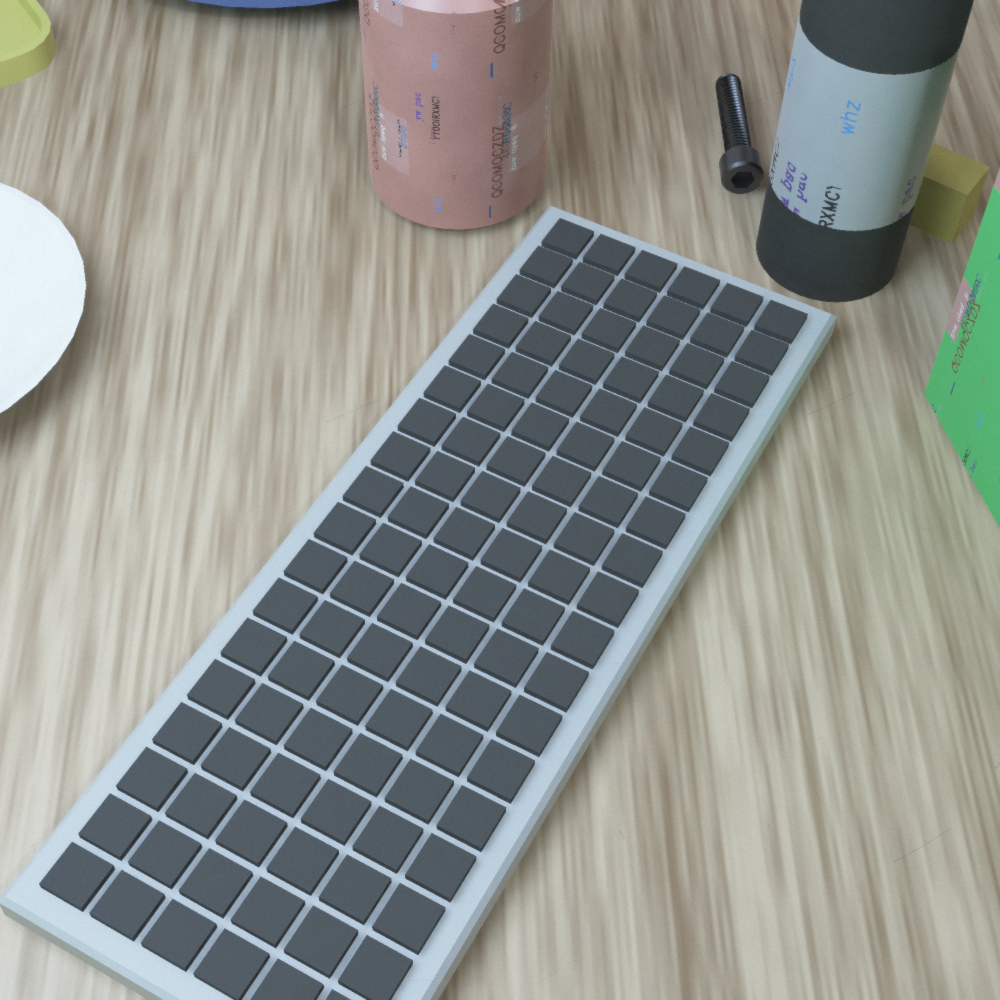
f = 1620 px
> how about the block at column 948, row 193, is it farther than 20 inches from the camera
Reply YES or NO.
YES
> Quick one: depth of the bolt at column 736, row 139?
about 27.9 inches
> If I'm looking through this camera, how far away is point column 579, row 219?
about 26.7 inches
> Depth of point column 490, row 279 from the viewer?
about 26.6 inches
